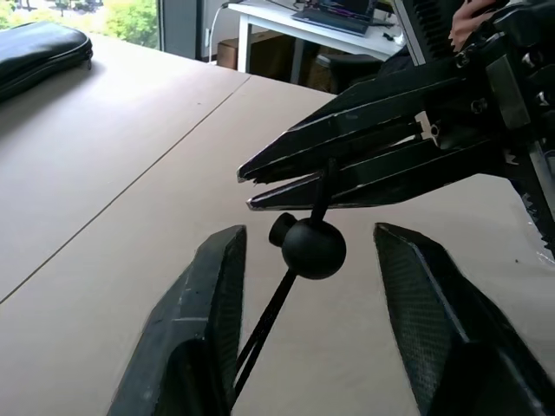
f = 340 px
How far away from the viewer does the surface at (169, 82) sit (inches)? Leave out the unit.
19
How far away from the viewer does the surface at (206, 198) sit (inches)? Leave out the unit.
12
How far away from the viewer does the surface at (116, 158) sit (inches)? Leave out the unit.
13
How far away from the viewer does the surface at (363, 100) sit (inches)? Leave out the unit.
4
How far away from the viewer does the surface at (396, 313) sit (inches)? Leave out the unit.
3
